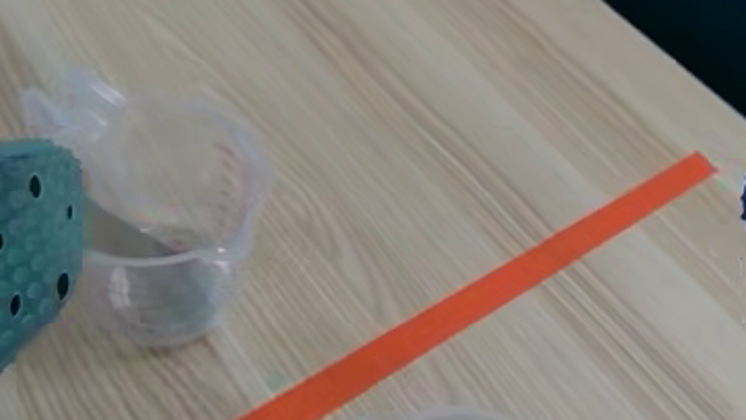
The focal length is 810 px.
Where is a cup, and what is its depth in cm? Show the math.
Position in the image: (178, 178)
Opposite edges: (132, 98), (209, 331)
Size in pixels = √((209 − 132)² + (331 − 98)²) = 245 px
True size ≈ 11.0 cm
Depth = focal length × true size ÷ size in pixels = 810 × 11.0 ÷ 245 = 36.4 cm
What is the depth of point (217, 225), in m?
0.41
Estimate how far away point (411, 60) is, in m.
0.55
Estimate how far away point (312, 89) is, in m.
0.51
